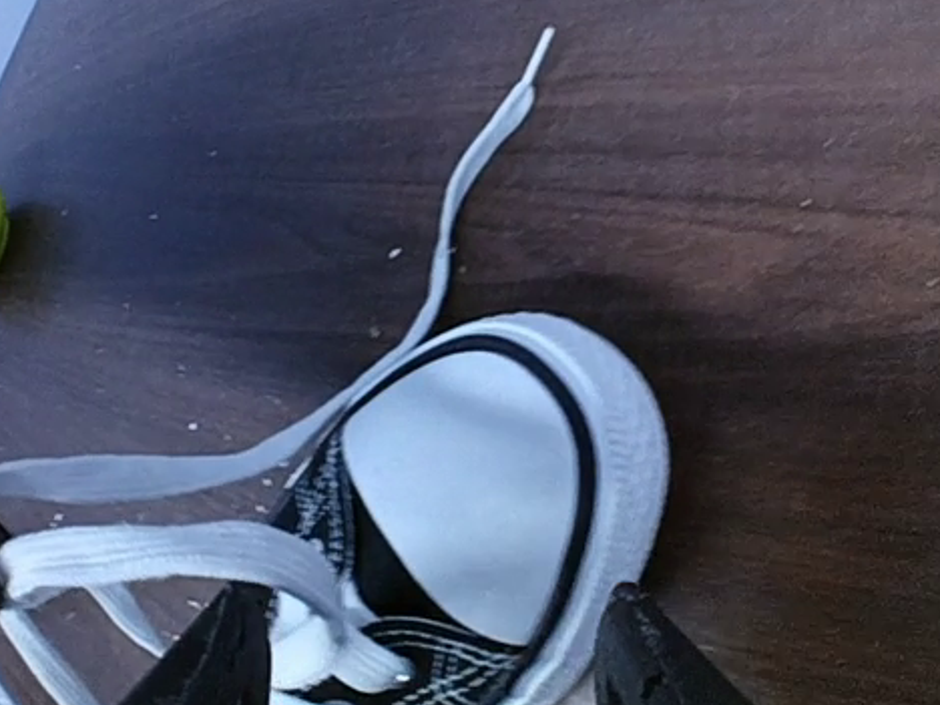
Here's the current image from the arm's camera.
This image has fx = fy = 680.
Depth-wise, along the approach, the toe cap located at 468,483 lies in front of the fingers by 37 mm.
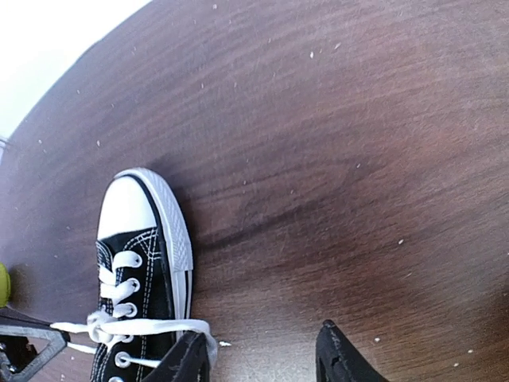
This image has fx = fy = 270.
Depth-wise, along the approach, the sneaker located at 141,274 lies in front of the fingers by 62 mm.
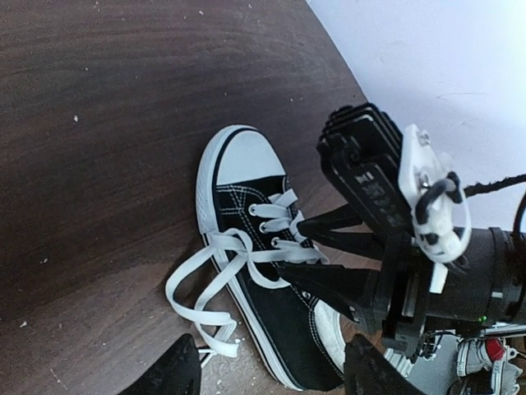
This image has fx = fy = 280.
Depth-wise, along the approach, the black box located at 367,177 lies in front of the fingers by 25 mm.
